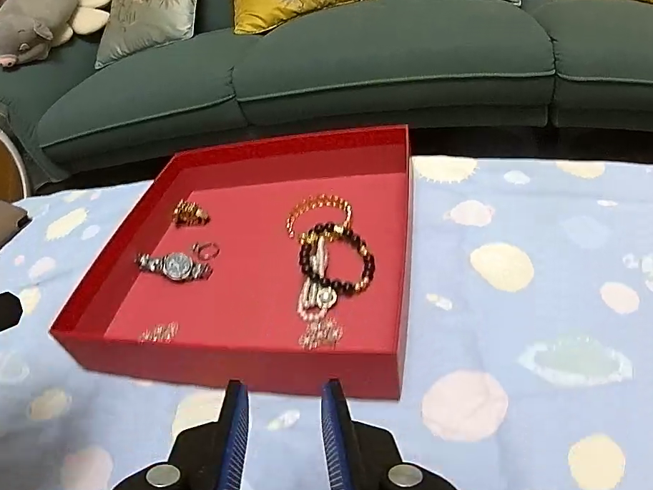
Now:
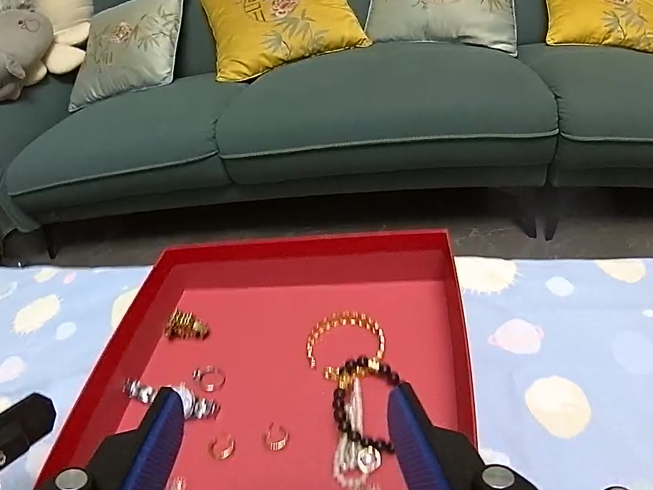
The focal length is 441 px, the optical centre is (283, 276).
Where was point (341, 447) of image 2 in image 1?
[305, 289]
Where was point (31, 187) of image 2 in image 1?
[60, 137]
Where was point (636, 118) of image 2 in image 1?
[632, 60]
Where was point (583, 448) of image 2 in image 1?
[523, 300]
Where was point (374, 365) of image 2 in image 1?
[339, 230]
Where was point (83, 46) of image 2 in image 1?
[107, 8]
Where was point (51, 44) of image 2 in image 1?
[76, 8]
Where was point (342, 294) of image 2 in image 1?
[322, 185]
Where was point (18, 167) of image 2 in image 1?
[48, 120]
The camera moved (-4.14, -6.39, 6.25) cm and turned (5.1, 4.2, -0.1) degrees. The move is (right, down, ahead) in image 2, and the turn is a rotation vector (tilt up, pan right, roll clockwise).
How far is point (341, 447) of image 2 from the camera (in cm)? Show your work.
Same point in image 1: (305, 289)
Lens distortion: too large to triangulate
Estimated depth ≈ 24.2 cm
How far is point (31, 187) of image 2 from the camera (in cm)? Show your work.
Same point in image 1: (60, 137)
Lens distortion: too large to triangulate
Estimated depth ≈ 106.3 cm
